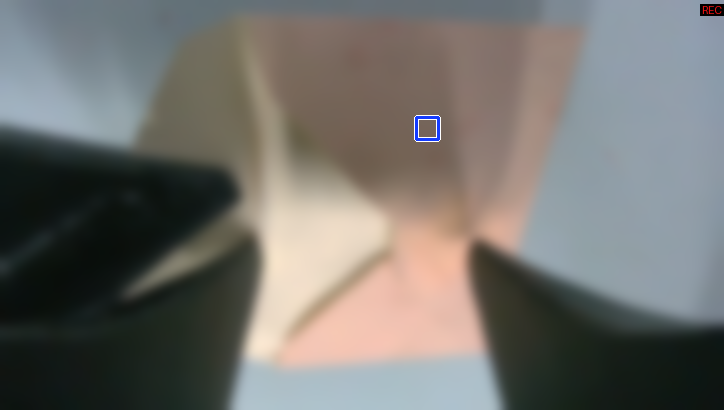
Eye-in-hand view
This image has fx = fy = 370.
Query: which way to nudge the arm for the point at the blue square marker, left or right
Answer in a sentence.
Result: To grasp the point at the blue square marker, the jaws have to slide right.
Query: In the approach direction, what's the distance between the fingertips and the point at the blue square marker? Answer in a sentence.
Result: Ignoring sideways offset, the point at the blue square marker is ahead of the fingertips along the gripper's pointing direction by 0.026 m.
